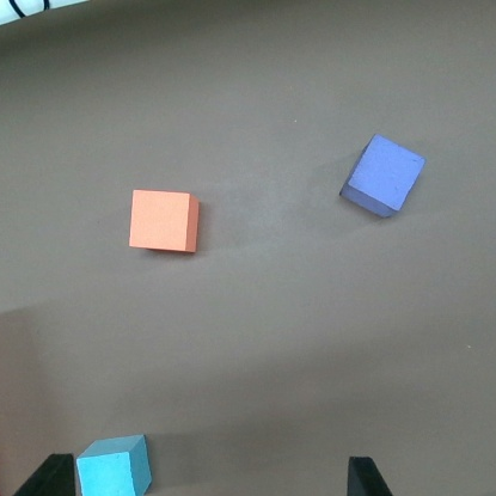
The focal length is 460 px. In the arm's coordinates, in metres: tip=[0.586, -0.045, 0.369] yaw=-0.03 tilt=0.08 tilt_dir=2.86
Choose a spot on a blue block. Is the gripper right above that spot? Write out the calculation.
Blue block: pixel (384, 176)
Going straight down, the gripper lands at: (260, 322)
Gap right in the picture ≈ 0.130 m
Gap up in the picture ≈ 0.155 m
Picture right, in the arm's axes = (cos(yaw), sin(yaw)) = (cos(-0.03), sin(-0.03)) = (1.000, -0.030)
Picture up, in the arm's axes = (-sin(yaw), cos(yaw)) = (0.030, 1.000)
Move = gap right · picture right + gap up · picture up = 0.130 · (1.000, -0.030) + 0.155 · (0.030, 1.000) = (0.135, 0.151) m
Goal = tip + move = (0.586, -0.045) + (0.135, 0.151) = (0.721, 0.106) m
Length of the move = √(0.135² + 0.151²) = 0.203 m
Lined up (within 0.02 m)? 0.203 ≥ 0.02, so no
